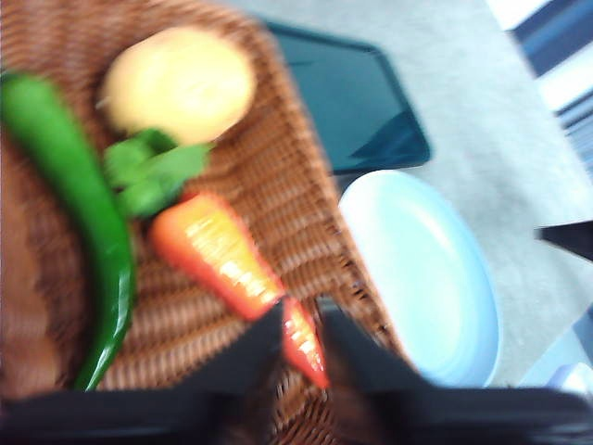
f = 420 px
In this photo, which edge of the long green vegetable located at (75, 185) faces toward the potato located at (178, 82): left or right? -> Right.
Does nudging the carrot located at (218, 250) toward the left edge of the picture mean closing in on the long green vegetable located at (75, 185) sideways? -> Yes.
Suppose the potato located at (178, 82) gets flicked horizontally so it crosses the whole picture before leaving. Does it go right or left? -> Right.
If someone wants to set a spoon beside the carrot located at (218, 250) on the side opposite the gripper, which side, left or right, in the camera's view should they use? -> Left.
